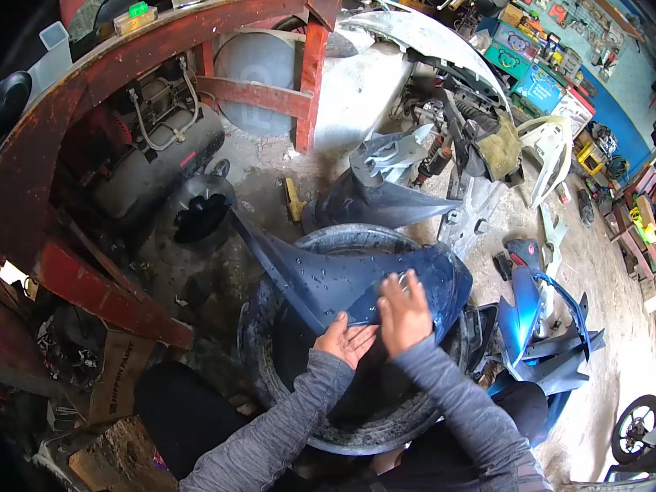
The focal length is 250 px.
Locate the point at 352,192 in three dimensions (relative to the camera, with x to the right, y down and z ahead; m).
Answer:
(0.071, -0.157, 0.725)

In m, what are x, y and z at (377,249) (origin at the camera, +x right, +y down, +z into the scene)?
(0.114, 0.007, 0.573)

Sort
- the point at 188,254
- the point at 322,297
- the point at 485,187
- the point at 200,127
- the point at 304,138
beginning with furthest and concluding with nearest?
the point at 304,138 > the point at 188,254 > the point at 200,127 > the point at 485,187 > the point at 322,297

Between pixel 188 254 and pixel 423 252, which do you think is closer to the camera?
pixel 423 252

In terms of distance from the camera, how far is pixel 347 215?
0.745 metres

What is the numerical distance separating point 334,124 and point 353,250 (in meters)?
0.506

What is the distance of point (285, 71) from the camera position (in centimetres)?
73.1

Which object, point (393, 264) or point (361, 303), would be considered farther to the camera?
point (393, 264)

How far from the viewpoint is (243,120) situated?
929 millimetres

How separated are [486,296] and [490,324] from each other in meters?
0.144

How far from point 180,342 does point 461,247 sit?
2.680 ft

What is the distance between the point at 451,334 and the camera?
515 millimetres

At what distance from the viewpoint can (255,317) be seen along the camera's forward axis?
0.423 m

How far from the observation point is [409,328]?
0.336m

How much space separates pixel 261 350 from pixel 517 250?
3.435 feet

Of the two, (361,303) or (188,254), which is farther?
(188,254)

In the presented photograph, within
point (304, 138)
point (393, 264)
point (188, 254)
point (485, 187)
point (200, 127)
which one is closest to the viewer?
point (393, 264)

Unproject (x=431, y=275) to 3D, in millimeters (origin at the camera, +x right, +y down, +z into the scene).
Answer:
(197, 56, 452)

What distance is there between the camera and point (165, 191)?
646 mm

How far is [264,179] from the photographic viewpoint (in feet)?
2.961

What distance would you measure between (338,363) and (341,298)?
4.57 inches

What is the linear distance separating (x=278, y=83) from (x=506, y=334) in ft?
3.584

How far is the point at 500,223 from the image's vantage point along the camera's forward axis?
0.974 m
